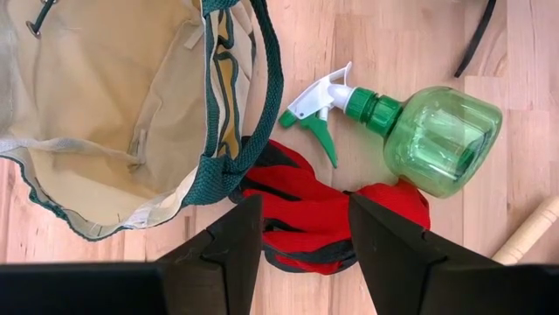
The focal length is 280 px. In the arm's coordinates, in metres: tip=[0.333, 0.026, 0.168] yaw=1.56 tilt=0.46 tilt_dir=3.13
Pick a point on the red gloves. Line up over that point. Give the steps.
Red gloves: at (306, 210)
Where the gripper would land: (295, 201)
Offset right in the picture: about 0.009 m
Offset up in the picture: about -0.007 m
Picture right, in the arm's axes = (cos(yaw), sin(yaw)) = (cos(1.56), sin(1.56)) = (0.011, 1.000)
Picture up, in the arm's axes = (-sin(yaw), cos(yaw)) = (-1.000, 0.011)
Move = offset right * picture right + offset up * picture up = 0.009 * (0.011, 1.000) + (-0.007) * (-1.000, 0.011) = (0.007, 0.009) m
Target = tip + move = (0.333, 0.026) + (0.007, 0.009) = (0.340, 0.035) m
Length of the move = sqrt(0.007^2 + 0.009^2) = 0.011 m
Already lined up (within 0.02 m)? 0.011 < 0.02, so yes
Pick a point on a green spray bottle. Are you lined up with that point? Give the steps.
Green spray bottle: at (428, 131)
Where the gripper would land: (295, 201)
Offset right in the picture: about 0.107 m
Offset up in the picture: about 0.055 m
Picture right, in the arm's axes = (cos(yaw), sin(yaw)) = (cos(1.56), sin(1.56)) = (0.011, 1.000)
Picture up, in the arm's axes = (-sin(yaw), cos(yaw)) = (-1.000, 0.011)
Move = offset right * picture right + offset up * picture up = 0.107 * (0.011, 1.000) + 0.055 * (-1.000, 0.011) = (-0.054, 0.108) m
Target = tip + move = (0.333, 0.026) + (-0.054, 0.108) = (0.279, 0.134) m
Length of the move = sqrt((-0.054)^2 + 0.108^2) = 0.121 m
Lined up (within 0.02 m)? 0.121 >= 0.02, so no
